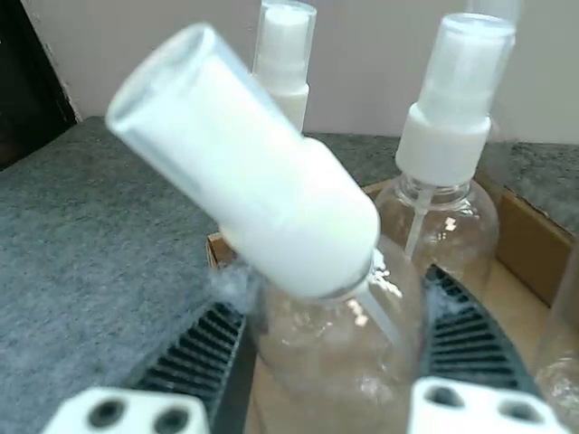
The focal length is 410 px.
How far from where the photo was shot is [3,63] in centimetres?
41.7

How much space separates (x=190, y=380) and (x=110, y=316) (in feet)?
0.572

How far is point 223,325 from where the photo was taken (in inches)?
4.03

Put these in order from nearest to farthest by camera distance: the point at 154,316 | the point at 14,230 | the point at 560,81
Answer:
the point at 154,316
the point at 560,81
the point at 14,230

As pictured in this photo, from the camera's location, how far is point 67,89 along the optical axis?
46.3 cm

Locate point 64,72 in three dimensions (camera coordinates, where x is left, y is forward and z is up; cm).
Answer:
(24.6, 44.9, 15.7)

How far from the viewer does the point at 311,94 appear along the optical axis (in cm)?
35.5

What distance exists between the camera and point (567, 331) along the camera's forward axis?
18.5 cm

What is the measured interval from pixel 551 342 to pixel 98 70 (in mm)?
451

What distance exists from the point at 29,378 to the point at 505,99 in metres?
0.351

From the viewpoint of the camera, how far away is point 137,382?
8.1cm

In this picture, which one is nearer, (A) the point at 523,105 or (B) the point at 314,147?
(B) the point at 314,147

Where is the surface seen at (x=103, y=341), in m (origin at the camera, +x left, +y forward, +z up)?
(0.101, 0.224, -0.068)

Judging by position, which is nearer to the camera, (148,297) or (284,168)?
(284,168)

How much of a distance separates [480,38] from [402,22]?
0.728 feet

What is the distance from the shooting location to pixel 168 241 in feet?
0.931

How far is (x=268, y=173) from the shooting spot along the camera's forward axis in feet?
0.214

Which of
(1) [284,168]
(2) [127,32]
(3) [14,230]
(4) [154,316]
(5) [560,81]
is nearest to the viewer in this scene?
(1) [284,168]

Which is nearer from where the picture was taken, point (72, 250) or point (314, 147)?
point (314, 147)

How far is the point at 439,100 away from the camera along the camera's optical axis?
0.348ft

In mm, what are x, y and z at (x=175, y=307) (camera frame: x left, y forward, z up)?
(66, 235, -53)

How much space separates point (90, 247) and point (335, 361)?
0.251 metres
